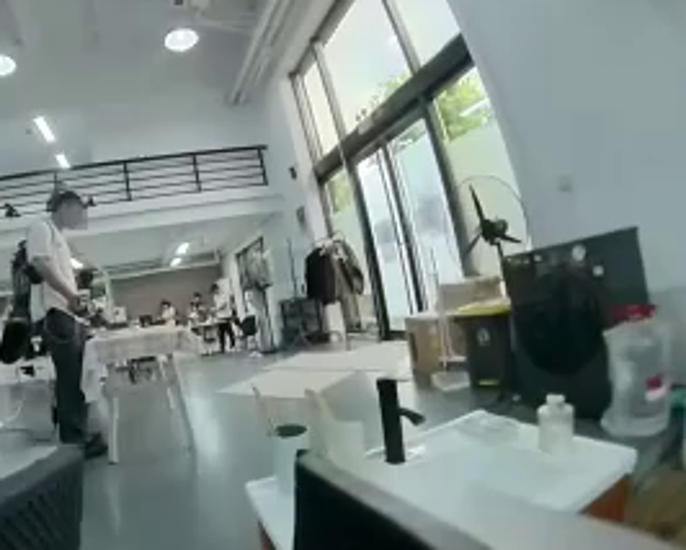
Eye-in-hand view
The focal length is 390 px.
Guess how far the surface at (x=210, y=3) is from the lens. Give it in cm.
498.9 centimeters
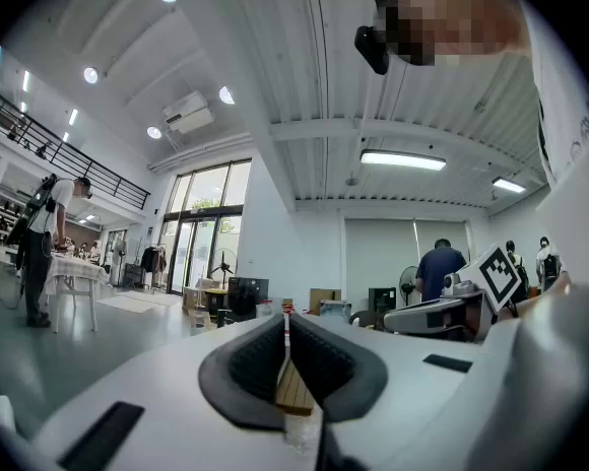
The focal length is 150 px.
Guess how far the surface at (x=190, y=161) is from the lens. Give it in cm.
444.0 centimeters
